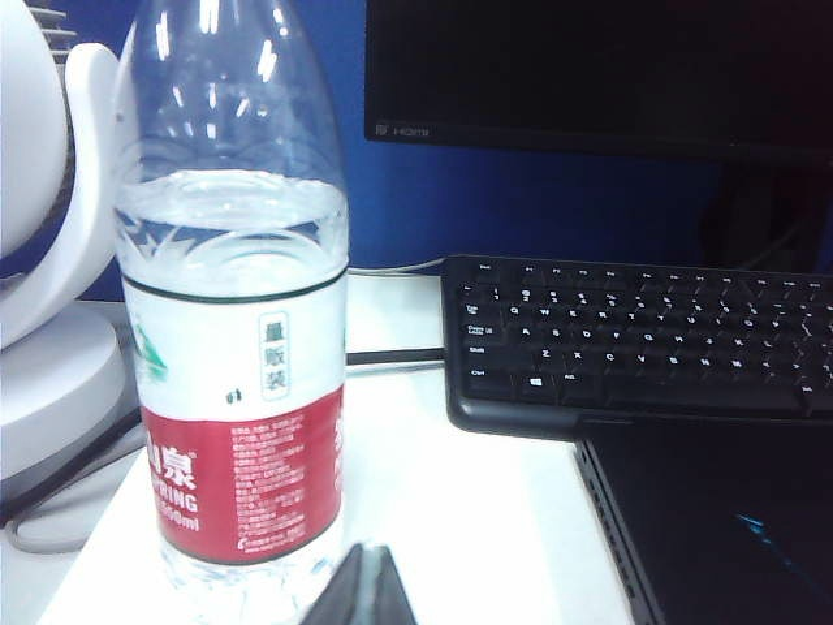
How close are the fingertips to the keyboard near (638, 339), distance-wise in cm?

30.1cm

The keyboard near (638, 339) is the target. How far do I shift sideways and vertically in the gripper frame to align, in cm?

13.5cm to the right, 10.9cm down

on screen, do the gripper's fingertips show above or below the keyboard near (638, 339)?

below

